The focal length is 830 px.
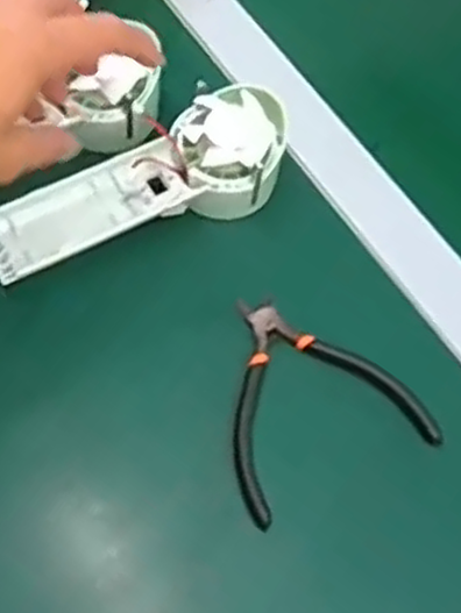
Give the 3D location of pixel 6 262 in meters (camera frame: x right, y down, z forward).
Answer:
(-0.115, -0.023, 0.424)

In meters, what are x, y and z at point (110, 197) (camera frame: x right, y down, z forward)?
(-0.067, -0.061, 0.456)

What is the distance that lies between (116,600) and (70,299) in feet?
0.62

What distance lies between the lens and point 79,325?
52.0cm

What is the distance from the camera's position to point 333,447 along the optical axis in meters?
0.53

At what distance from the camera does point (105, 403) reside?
533mm

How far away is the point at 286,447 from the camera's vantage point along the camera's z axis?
1.754 ft

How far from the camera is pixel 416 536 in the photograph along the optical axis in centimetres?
49.7

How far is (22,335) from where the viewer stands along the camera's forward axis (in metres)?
0.51

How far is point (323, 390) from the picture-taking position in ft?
1.75

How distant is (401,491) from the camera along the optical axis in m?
0.51

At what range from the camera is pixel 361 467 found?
52.1 cm

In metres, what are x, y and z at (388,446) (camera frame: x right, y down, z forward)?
(0.096, 0.084, 0.517)
